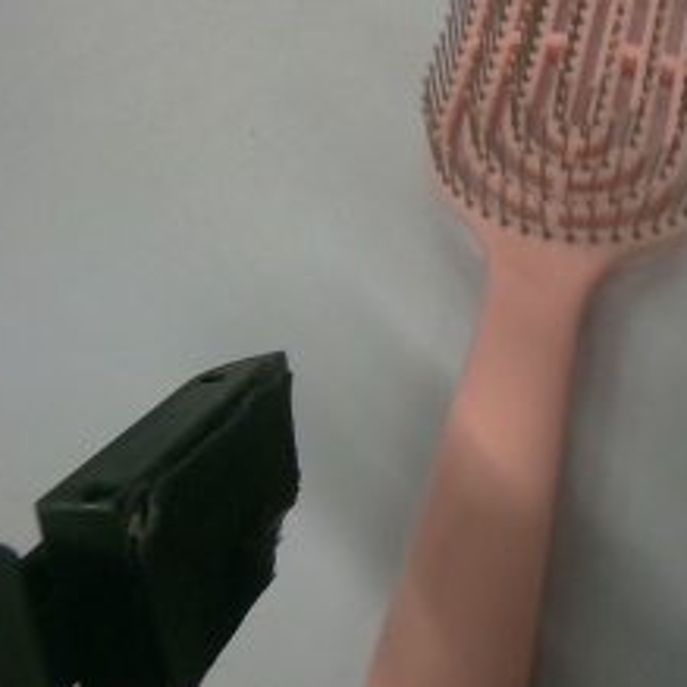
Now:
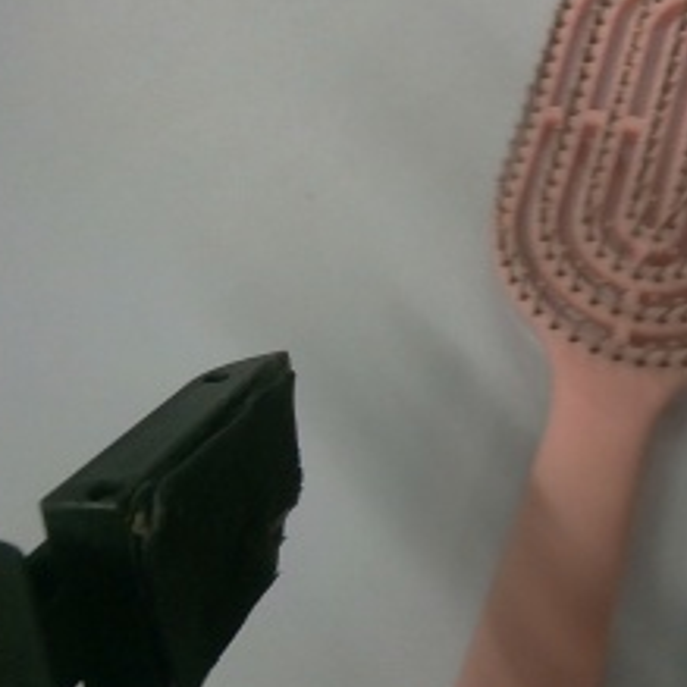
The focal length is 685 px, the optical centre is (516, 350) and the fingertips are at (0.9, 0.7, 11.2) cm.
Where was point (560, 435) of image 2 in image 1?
[495, 313]
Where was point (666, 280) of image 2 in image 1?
[593, 169]
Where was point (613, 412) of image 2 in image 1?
[547, 286]
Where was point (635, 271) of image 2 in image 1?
[563, 163]
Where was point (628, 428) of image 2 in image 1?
[563, 301]
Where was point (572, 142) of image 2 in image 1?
[499, 60]
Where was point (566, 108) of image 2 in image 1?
[492, 32]
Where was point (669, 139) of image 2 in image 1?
[591, 52]
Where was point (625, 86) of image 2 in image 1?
[546, 6]
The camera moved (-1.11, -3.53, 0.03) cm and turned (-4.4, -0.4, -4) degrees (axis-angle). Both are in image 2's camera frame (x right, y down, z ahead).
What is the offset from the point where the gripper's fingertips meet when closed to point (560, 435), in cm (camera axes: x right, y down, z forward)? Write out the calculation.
In image 1: (495, 313)
Lens distortion: small
Without the rotation = (495, 313) rotated by (4.4, 0.4, 4) degrees = (504, 259)
Parallax in y = 259 - 435 = -176 px
Pixels from centre = 259 - 350 = -91 px
Depth = (focal length * move down - pixels from centre * move ahead) / parallax = (685 * (-3.53) - (-91) * 0.03) / (-176) = (-2418.05 - (-2.73)) / (-176) = -2415.32 / (-176) = 13.7 cm
Right of the camera = (x - centre x) * depth / focal length = (560 - 516) * 13.7 / 685 = 0.9 cm
Down from the camera = (y - centre y) * depth / focal length = (435 - 350) * 13.7 / 685 = 1.7 cm
Offset = (right, down, depth) - fingertips = (0.9, 1.7, 13.7) - (0.9, 0.7, 11.2) = (0.0, 1.0, 2.5) cm
Between the fingers? no
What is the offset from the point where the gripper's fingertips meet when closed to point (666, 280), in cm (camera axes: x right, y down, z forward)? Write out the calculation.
In image 1: (593, 169)
Lens distortion: small
Without the rotation = (593, 169) rotated by (4.4, 0.4, 4) degrees = (614, 117)
Parallax in y = 117 - 280 = -163 px
Pixels from centre = 117 - 350 = -233 px
Depth = (focal length * move down - pixels from centre * move ahead) / parallax = (685 * (-3.53) - (-233) * 0.03) / (-163) = (-2418.05 - (-6.99)) / (-163) = -2411.06 / (-163) = 14.8 cm
Right of the camera = (x - centre x) * depth / focal length = (666 - 516) * 14.8 / 685 = 3.2 cm
Down from the camera = (y - centre y) * depth / focal length = (280 - 350) * 14.8 / 685 = -1.5 cm
Offset = (right, down, depth) - fingertips = (3.2, -1.5, 14.8) - (0.9, 0.7, 11.2) = (2.3, -2.2, 3.6) cm
Between the fingers? no
